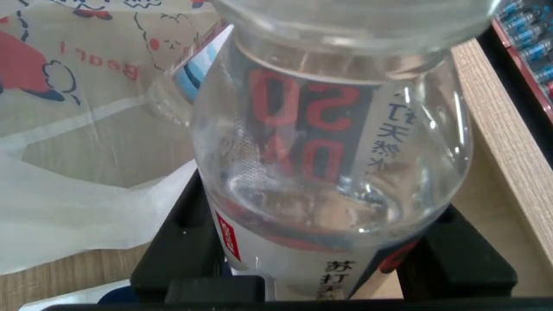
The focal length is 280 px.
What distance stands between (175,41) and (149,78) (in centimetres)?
4.9

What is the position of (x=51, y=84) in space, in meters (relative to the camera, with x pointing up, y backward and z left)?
(0.055, -0.218, 0.175)

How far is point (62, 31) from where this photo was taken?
0.761 ft

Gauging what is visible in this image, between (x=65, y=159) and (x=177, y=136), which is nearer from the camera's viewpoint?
(x=65, y=159)

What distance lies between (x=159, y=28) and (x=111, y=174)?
0.512 feet

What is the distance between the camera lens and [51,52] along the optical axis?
22.5cm

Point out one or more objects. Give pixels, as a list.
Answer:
- bag (95,130)
- red printed label (337,173)

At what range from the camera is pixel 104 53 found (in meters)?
0.255

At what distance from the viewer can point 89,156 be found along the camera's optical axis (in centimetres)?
21.8

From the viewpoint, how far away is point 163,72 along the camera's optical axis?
0.296m

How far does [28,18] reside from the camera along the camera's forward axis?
0.216 m

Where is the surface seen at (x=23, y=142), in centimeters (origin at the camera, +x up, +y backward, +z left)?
(0.8, -19.2, 17.3)

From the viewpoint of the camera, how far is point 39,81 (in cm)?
21.3

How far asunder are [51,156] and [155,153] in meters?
0.078

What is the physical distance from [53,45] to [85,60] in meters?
0.023

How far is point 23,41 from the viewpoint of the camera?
21.3cm
